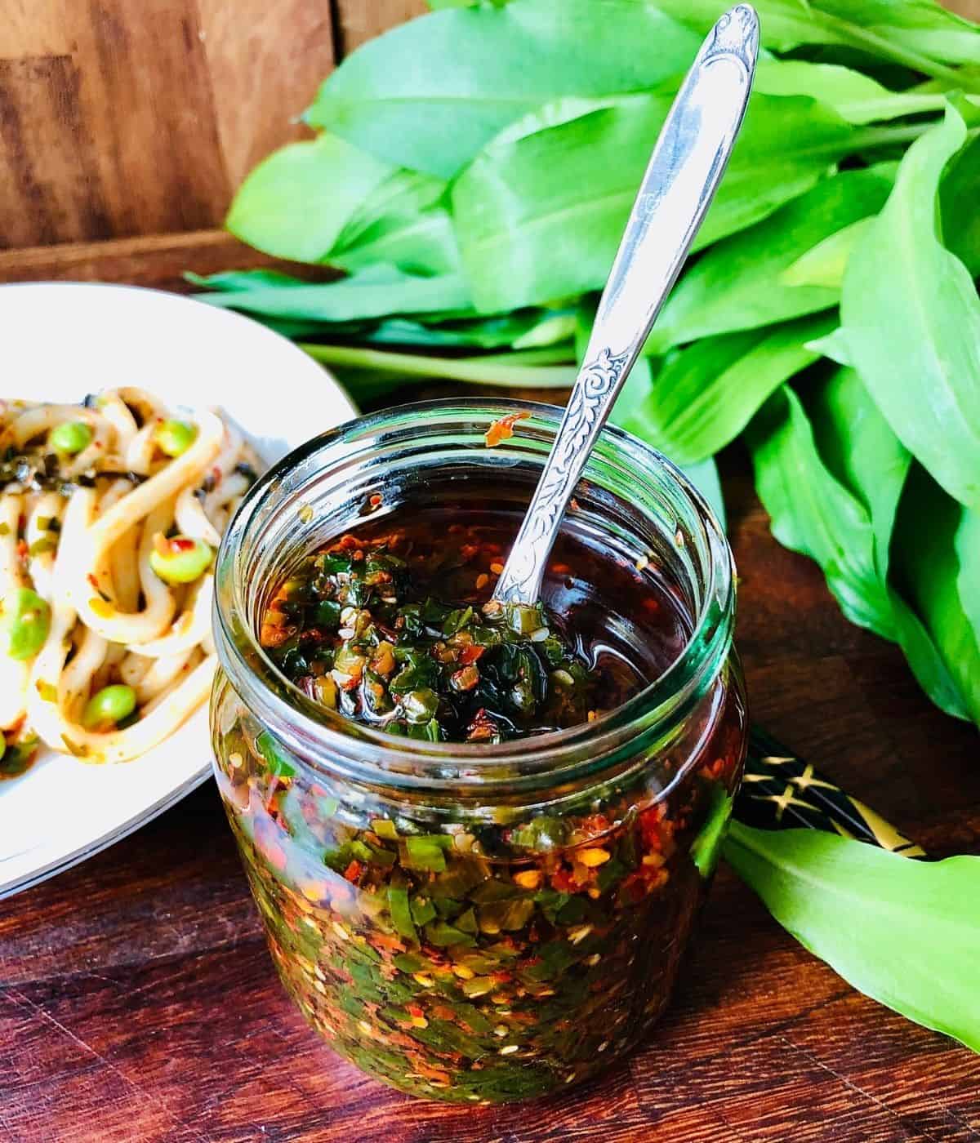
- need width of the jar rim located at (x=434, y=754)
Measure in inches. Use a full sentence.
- The real-world width of the jar rim located at (x=434, y=754) is close to 2.8 in.
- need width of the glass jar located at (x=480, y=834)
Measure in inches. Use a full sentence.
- The real-world width of the glass jar located at (x=480, y=834) is close to 2.9 in.
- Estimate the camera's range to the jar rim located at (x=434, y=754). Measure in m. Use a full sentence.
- From the lens, the jar rim located at (x=434, y=754) is about 0.224 m away.
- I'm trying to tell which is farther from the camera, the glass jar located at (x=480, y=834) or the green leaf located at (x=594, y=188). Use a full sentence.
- In this photo, of the glass jar located at (x=480, y=834) and the green leaf located at (x=594, y=188), the more distant one is the green leaf.
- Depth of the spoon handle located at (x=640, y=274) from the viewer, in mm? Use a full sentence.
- The range from the camera to the spoon handle located at (x=640, y=274) is 255 mm.
